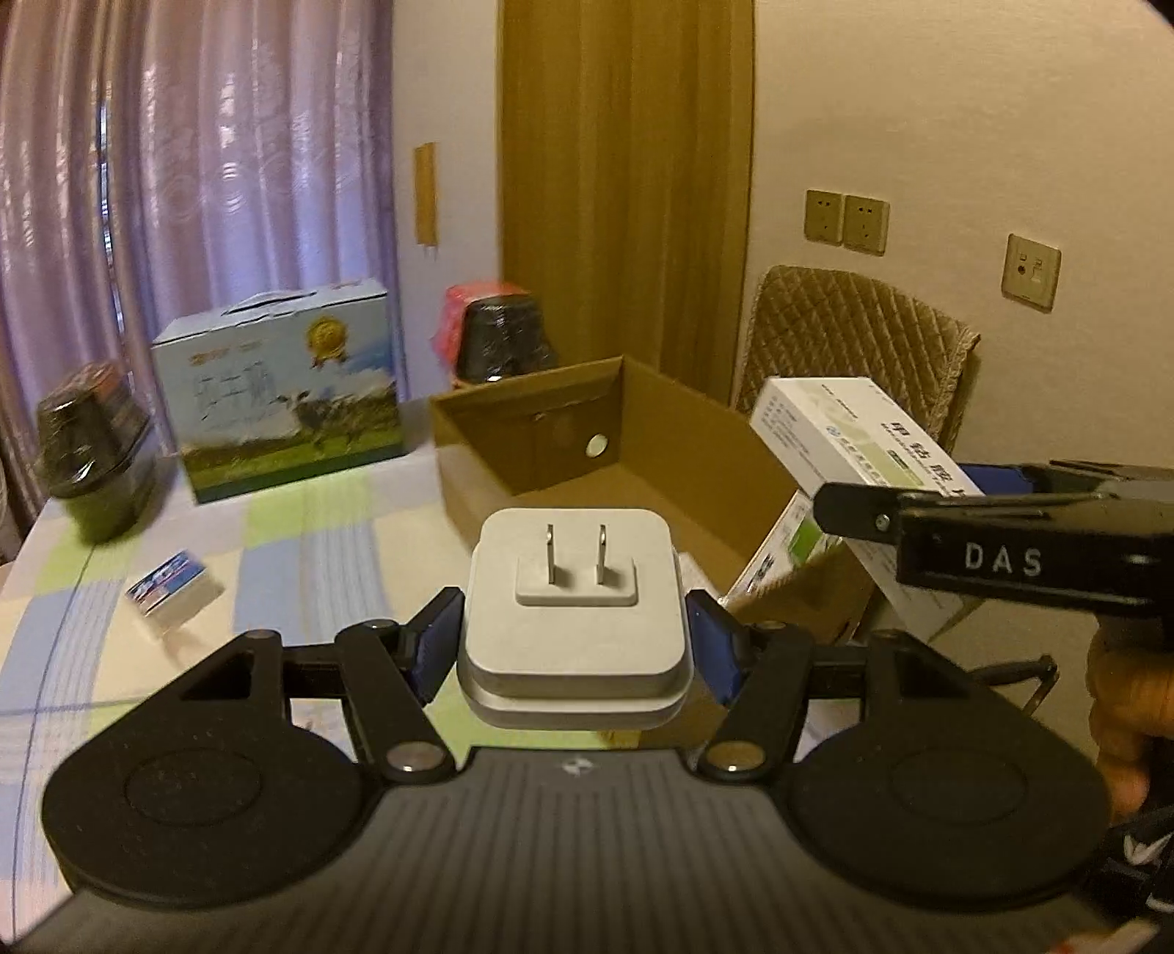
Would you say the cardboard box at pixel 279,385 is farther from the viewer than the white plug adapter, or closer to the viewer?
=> farther
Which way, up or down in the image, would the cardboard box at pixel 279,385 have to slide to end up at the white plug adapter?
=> down
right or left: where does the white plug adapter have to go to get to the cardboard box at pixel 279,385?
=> left
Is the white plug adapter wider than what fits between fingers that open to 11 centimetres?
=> no
